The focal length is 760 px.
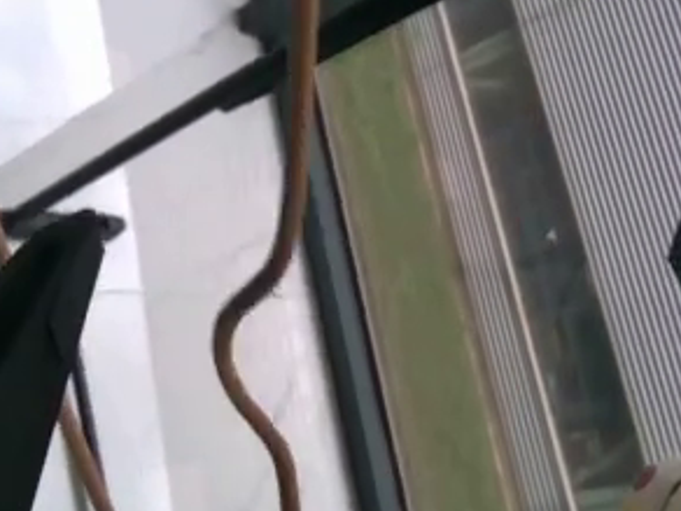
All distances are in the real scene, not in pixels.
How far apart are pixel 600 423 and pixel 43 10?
1.140 meters

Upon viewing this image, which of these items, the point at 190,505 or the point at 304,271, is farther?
the point at 304,271

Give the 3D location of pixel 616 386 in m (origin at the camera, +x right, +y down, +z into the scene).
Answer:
(0.469, 0.221, 1.291)

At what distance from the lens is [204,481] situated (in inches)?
46.46

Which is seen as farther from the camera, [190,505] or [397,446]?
[397,446]

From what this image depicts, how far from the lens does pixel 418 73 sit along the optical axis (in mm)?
1514

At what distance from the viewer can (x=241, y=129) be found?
4.867 ft

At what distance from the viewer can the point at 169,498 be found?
1120 mm

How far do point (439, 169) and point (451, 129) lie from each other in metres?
0.080

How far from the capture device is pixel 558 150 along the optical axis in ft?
4.475

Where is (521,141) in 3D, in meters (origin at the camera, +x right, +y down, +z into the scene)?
(0.333, -0.212, 1.398)

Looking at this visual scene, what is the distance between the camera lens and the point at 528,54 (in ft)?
4.604

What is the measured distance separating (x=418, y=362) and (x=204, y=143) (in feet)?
1.922

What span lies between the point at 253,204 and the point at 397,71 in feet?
1.336

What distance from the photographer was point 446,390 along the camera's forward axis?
4.740ft

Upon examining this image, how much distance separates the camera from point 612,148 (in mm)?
1317

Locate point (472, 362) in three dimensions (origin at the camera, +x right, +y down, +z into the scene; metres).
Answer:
(0.246, 0.200, 1.424)

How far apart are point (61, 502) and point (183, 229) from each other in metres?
0.488

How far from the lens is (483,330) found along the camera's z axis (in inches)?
55.68

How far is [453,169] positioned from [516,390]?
433 mm

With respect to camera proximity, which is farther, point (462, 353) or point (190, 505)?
point (462, 353)
